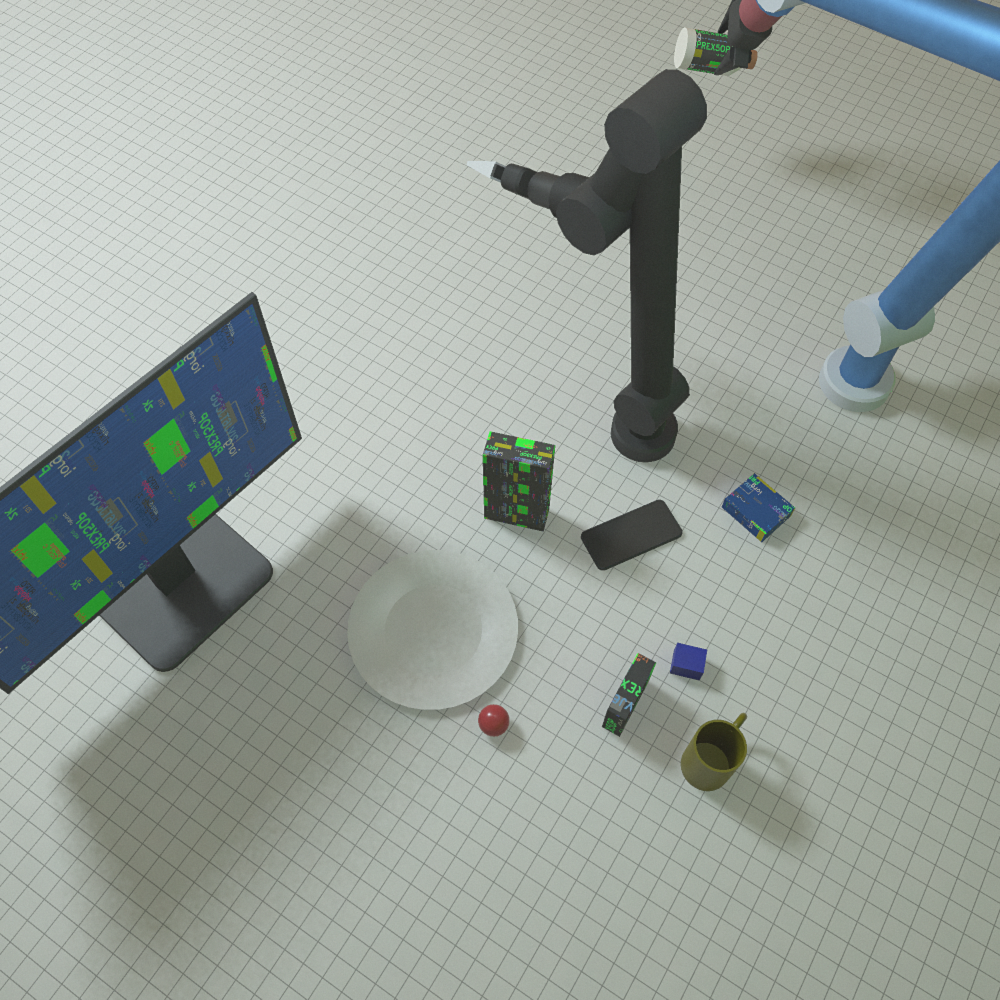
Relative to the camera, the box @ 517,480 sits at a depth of 1.39 meters.
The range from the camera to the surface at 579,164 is 1.88 meters.
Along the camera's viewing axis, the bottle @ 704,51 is 1.63 meters out.
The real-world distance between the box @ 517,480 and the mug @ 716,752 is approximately 0.46 meters.
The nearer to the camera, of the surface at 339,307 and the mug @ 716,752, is the mug @ 716,752.
